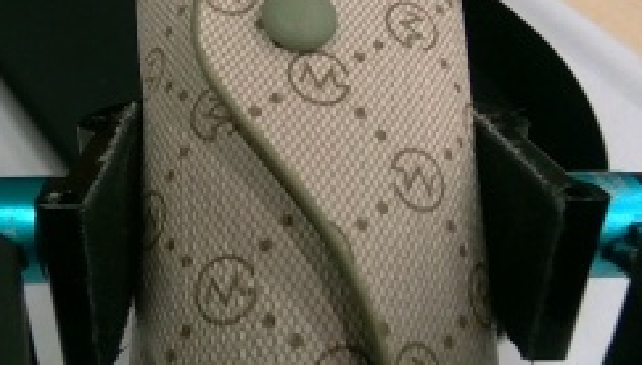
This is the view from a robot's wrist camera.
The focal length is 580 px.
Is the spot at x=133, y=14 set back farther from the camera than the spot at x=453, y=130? yes
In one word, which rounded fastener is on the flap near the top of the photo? Button
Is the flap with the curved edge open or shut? The flap appears to be shut.
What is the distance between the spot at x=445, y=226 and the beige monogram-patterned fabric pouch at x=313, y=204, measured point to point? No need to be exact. 2 centimeters
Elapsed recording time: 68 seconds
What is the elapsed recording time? The elapsed recording time is 68 seconds.
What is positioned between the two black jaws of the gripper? A beige pouch-like item with a circular monogram pattern is between the jaws.
